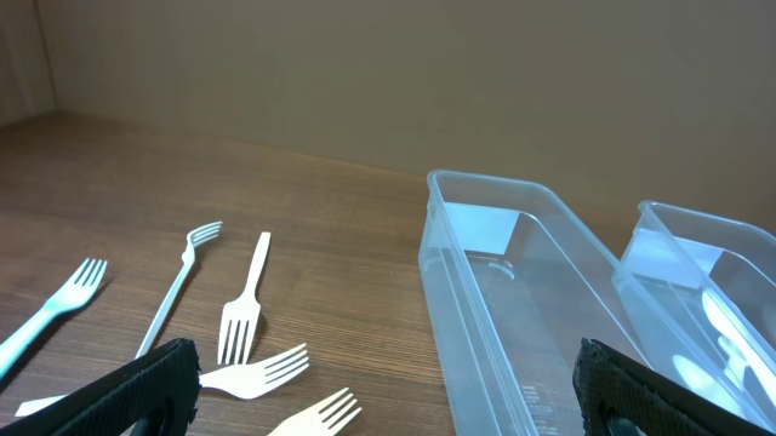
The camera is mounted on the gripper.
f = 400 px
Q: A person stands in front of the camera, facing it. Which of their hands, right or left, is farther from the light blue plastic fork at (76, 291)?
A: Left
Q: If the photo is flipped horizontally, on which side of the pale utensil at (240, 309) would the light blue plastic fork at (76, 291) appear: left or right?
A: Right
